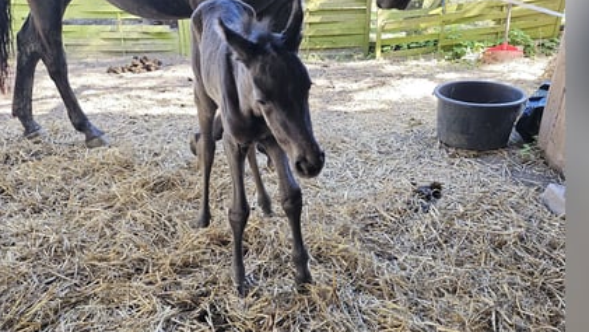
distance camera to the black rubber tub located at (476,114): 11.3 ft
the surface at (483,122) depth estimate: 11.3 ft
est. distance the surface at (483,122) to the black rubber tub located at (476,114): 0.2 ft
